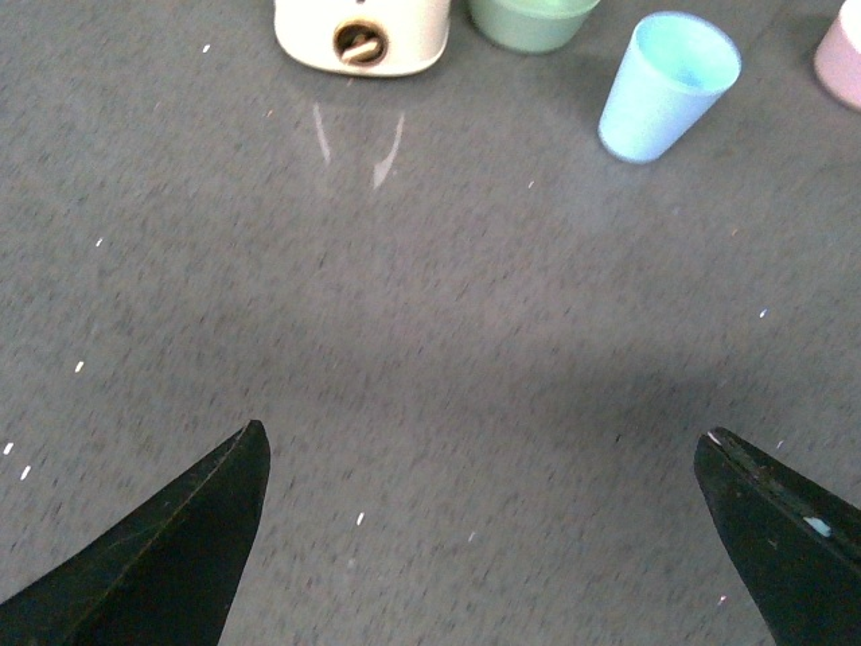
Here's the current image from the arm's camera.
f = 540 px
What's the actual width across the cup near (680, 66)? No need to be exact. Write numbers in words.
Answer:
Seven centimetres.
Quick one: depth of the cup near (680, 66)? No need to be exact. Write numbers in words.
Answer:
Thirty-nine centimetres.
